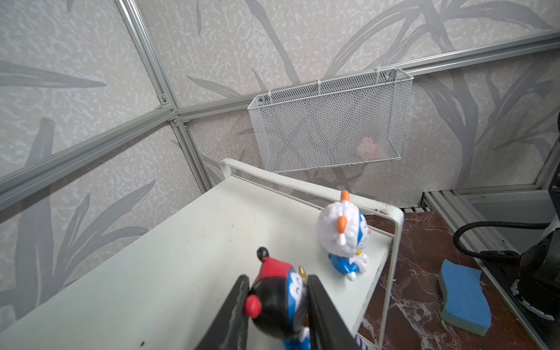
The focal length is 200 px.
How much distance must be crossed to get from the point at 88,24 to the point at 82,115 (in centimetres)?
18.0

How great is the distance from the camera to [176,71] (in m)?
0.545

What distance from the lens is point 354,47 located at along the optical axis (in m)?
0.463

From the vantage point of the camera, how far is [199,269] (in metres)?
0.151

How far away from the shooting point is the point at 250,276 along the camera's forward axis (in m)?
0.139

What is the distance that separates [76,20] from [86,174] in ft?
0.914

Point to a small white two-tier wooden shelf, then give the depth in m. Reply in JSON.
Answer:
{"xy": [181, 257], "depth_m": 0.164}

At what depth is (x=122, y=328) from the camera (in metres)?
0.126

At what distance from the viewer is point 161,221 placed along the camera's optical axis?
1.754ft

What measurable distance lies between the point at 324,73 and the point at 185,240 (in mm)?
480

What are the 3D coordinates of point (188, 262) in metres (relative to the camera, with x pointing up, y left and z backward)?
(-0.066, 0.073, -0.159)

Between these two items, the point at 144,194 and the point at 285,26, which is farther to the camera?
the point at 144,194

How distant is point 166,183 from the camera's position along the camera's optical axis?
22.24 inches

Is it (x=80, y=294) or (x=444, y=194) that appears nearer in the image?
(x=80, y=294)

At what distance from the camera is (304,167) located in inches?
20.34

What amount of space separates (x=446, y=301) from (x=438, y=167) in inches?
14.51

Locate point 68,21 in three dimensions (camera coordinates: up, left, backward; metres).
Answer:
(0.267, 0.392, -0.365)

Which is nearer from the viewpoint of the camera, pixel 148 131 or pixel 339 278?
pixel 339 278
